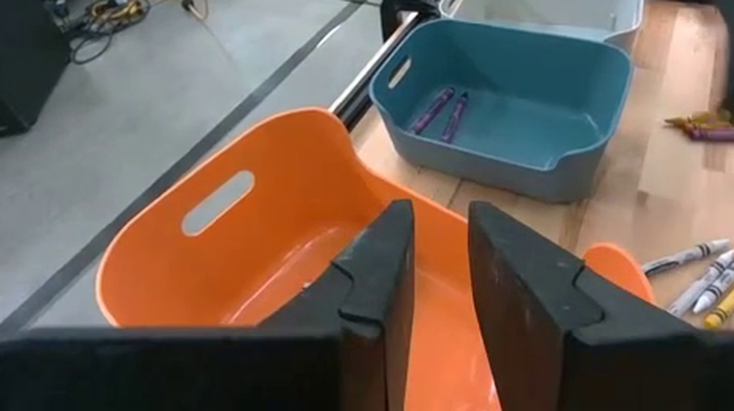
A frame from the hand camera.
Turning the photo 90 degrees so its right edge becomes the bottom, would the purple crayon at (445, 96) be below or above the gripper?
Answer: Below.
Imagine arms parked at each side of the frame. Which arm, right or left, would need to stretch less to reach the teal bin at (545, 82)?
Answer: Right.
